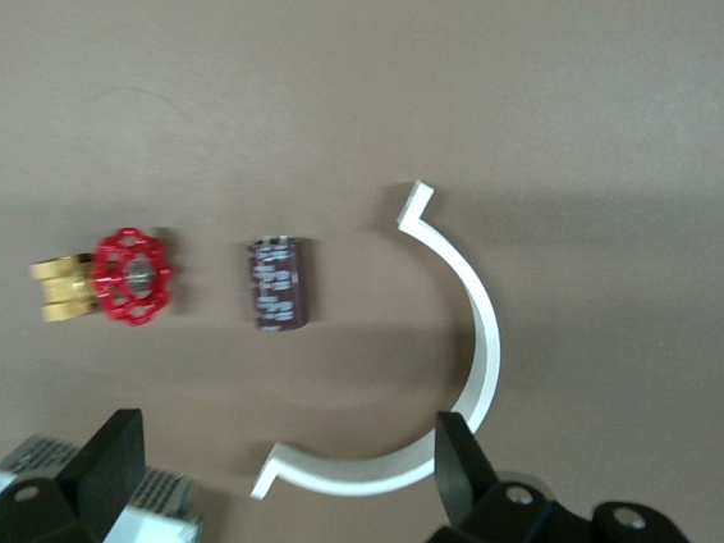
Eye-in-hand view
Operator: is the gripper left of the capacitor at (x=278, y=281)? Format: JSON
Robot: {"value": false}
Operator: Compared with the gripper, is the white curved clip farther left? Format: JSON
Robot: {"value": false}
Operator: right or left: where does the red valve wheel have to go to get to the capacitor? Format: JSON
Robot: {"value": "right"}
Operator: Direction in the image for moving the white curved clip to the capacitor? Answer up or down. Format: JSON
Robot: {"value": "up"}
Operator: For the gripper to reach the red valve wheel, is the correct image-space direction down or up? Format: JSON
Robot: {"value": "up"}
